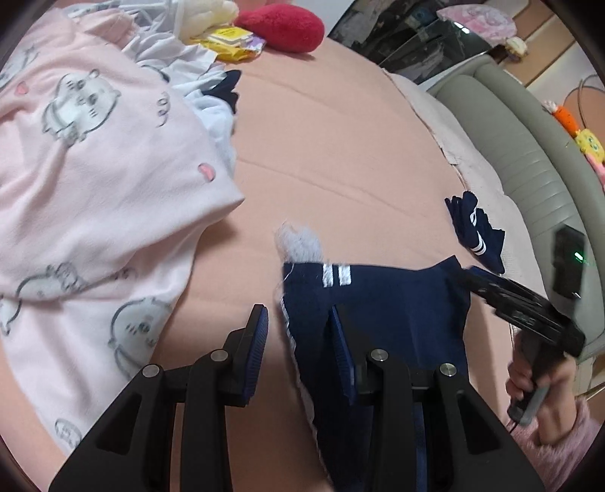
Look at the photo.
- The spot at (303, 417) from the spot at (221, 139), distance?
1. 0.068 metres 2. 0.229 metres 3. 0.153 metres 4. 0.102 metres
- 3. 0.153 metres
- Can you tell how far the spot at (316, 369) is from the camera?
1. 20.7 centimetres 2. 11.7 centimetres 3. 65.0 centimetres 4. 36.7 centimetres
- 2. 11.7 centimetres
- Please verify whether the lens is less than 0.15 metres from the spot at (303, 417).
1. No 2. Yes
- 2. Yes
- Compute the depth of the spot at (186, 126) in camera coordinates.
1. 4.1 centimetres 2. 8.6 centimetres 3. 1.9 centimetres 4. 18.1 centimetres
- 2. 8.6 centimetres
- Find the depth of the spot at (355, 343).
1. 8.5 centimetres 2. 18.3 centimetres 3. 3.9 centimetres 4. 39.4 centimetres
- 1. 8.5 centimetres
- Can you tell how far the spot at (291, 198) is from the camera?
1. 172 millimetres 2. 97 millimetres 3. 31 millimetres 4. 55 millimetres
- 1. 172 millimetres
